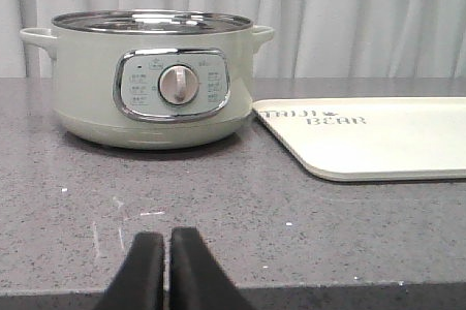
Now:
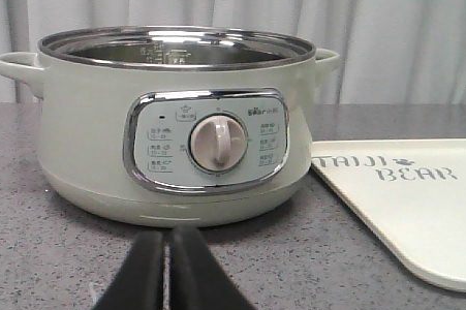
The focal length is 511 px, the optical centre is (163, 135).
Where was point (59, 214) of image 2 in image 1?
[68, 144]
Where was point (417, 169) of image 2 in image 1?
[338, 118]
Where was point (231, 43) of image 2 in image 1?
[195, 23]
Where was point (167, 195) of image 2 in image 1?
[144, 122]
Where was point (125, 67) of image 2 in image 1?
[114, 33]
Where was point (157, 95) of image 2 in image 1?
[136, 52]
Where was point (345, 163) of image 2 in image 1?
[285, 115]
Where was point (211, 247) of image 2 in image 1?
[176, 161]
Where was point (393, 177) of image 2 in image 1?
[318, 122]
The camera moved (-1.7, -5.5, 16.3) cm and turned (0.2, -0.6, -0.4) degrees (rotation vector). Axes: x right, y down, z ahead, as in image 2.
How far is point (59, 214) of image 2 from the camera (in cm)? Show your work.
In image 1: (68, 144)
Lens distortion: small
Without the rotation = (68, 144) rotated by (-0.2, 0.6, 0.4) degrees = (73, 145)
Disparity in y = 145 − 214 = -69 px
Pixels from centre = 145 − 135 = 10 px
Depth = (focal length × move down − pixels from centre × move ahead) ÷ disparity = (511 × (-5.5) − 10 × 16.3) ÷ (-69) = (-2810.5 − 163) ÷ (-69) = -2973.5 ÷ (-69) = 43.1 cm
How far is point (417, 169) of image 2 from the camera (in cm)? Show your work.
In image 1: (338, 118)
Lens distortion: small
Without the rotation = (338, 118) rotated by (-0.2, 0.6, 0.4) degrees = (344, 121)
Disparity in x = 344 − 417 = -73 px
Pixels from centre = 344 − 163 = 181 px
Depth = (focal length × move right − pixels from centre × move ahead) ÷ disparity = (511 × (-1.7) − 181 × 16.3) ÷ (-73) = (-868.7 − 2950.3) ÷ (-73) = -3819 ÷ (-73) = 52.3 cm
